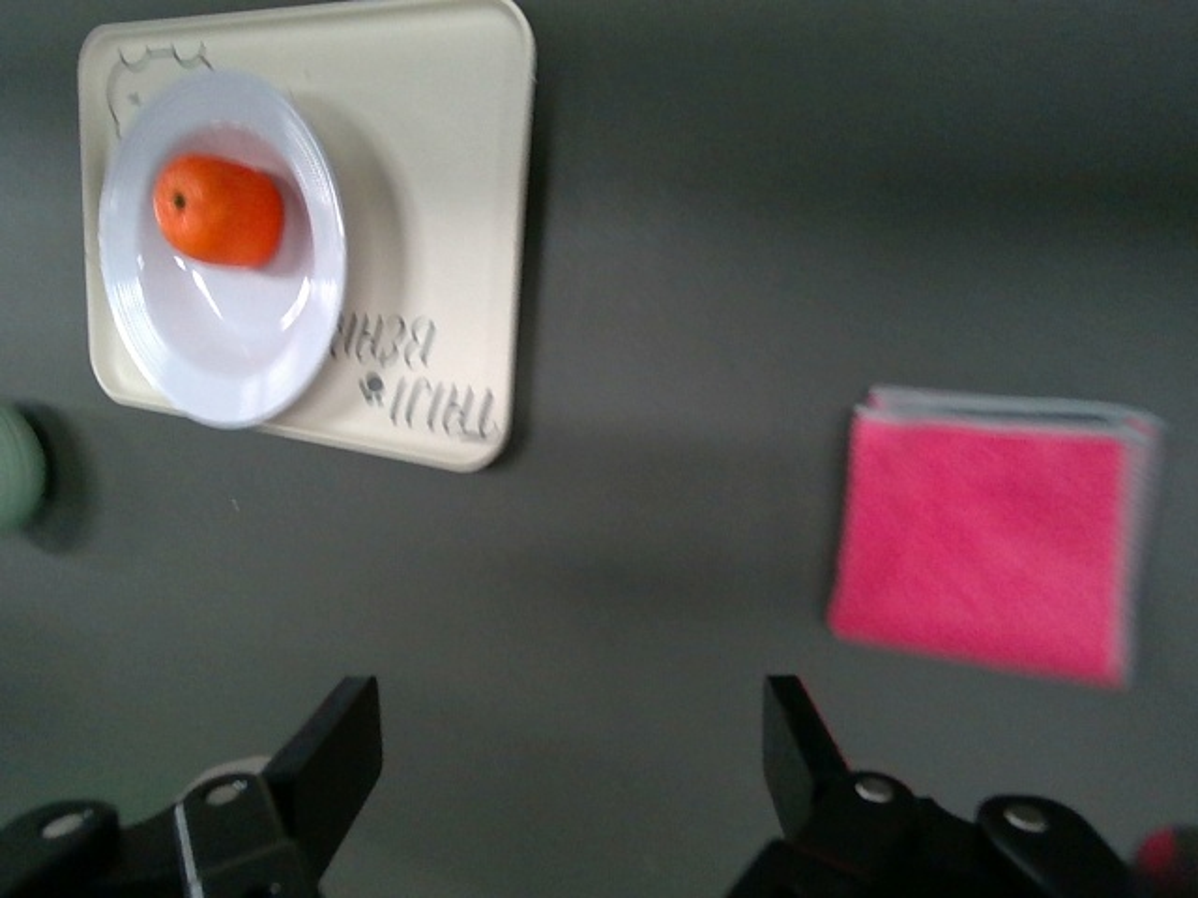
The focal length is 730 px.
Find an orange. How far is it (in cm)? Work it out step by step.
Position in the image: (219, 208)
Edges: (204, 263), (230, 160)
Apparent size = √((230 − 204)² + (263 − 160)²) = 106 px
Actual size ≈ 6.6 cm
Distance = focal length × actual size / apparent size = 730 × 6.6 / 106 = 45.5 cm
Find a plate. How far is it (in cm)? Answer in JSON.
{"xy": [244, 345], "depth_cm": 51.0}
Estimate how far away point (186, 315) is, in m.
0.531
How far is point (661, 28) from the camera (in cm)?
36.7
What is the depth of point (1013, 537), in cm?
31.7
